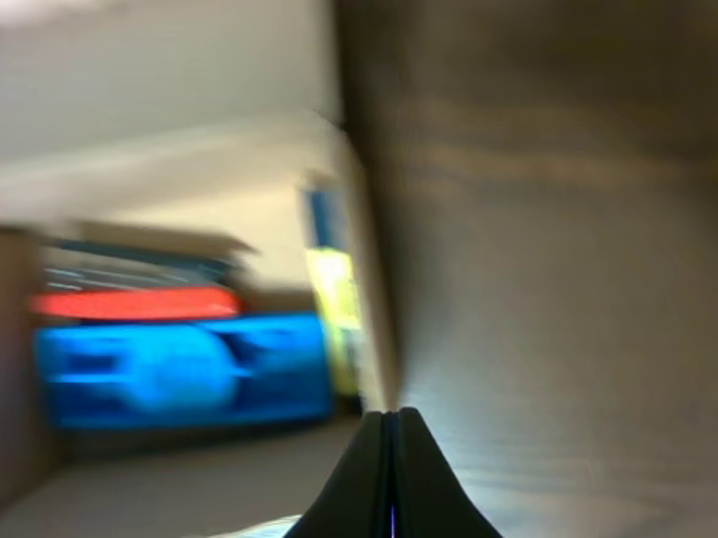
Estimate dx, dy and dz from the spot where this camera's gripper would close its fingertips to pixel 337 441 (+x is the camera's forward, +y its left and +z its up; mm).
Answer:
(156, 17, -54)

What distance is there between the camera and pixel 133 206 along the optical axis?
0.27 metres

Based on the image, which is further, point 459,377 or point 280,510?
point 459,377

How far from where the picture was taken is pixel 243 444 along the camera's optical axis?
26.2cm

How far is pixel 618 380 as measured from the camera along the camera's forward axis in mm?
257

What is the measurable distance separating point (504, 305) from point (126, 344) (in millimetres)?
198

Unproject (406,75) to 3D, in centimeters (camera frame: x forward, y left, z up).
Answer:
(26.1, -2.6, 10.5)

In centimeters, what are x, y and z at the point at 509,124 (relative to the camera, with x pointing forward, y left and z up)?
(25.6, -8.2, 7.8)

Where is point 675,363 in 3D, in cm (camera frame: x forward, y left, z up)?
(25.3, -17.4, -5.2)

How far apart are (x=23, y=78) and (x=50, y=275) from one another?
11.0 cm

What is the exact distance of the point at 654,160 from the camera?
250 millimetres

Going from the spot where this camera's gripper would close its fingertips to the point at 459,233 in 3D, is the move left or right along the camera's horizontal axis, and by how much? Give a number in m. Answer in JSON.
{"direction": "right", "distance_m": 0.049}

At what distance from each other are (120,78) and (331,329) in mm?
175

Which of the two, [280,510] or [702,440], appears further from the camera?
[702,440]

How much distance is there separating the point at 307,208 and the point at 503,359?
0.443ft

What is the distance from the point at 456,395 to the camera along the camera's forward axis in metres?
0.27

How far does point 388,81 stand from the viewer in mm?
262

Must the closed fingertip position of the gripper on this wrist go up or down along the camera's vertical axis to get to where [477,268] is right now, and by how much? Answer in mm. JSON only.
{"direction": "up", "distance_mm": 35}

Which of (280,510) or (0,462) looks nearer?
(280,510)

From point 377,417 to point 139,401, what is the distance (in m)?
0.20

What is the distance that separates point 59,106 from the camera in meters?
0.27

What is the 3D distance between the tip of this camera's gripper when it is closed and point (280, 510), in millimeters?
120

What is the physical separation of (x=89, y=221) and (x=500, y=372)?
240 millimetres

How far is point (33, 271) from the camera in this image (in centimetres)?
27.2

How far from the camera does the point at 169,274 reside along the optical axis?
25.7cm
